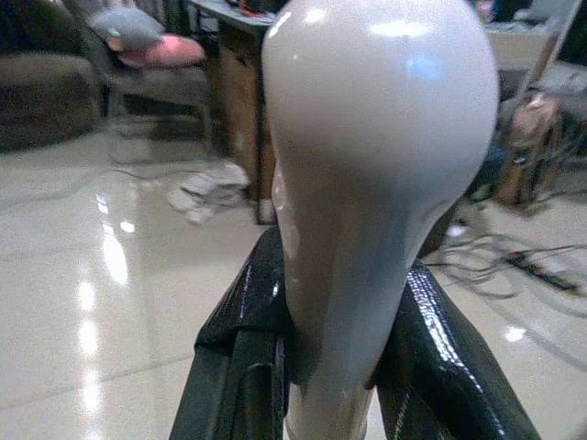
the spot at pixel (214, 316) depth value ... 6.6 cm
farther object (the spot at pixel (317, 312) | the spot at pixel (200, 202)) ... The spot at pixel (200, 202)
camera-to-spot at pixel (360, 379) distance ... 7.1 cm
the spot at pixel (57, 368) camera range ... 84.1 cm
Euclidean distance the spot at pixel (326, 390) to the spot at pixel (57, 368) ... 99.3 cm
